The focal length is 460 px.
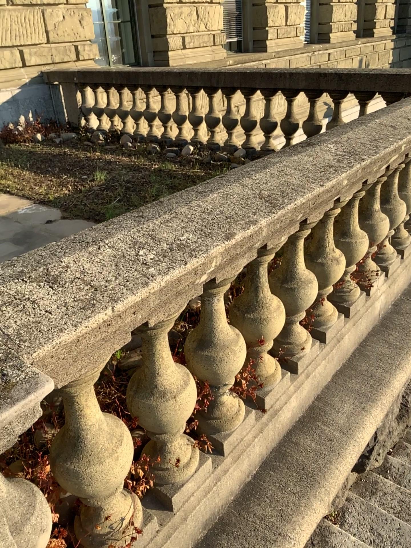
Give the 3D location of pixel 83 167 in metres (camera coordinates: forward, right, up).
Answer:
(4.53, -1.20, 1.00)

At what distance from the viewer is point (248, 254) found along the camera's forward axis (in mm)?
1276

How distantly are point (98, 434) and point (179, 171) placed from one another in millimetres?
3335

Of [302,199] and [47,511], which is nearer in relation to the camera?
[47,511]

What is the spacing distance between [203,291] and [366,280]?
1331mm

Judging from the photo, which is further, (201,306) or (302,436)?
(302,436)

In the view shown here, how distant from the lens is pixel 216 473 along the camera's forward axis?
4.97 ft

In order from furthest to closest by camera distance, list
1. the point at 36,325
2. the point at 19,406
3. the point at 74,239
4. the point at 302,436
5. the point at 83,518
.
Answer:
the point at 302,436
the point at 83,518
the point at 74,239
the point at 36,325
the point at 19,406

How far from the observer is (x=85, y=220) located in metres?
3.31

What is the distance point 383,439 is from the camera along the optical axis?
116 inches

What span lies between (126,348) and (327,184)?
83 centimetres

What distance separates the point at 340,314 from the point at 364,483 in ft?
3.30

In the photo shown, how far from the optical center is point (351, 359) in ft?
7.43

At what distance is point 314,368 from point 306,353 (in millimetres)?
106

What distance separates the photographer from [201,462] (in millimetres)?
1467

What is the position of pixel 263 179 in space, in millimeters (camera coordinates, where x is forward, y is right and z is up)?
(1334, 172, 258)

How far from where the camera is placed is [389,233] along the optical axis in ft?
7.91

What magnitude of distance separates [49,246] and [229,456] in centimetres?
99

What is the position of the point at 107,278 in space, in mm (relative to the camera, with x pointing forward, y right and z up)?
(893, -191, -20)

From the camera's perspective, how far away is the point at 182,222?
1111mm

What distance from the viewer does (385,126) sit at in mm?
1886

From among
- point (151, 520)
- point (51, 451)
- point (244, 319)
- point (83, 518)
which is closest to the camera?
point (51, 451)

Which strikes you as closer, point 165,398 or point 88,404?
point 88,404
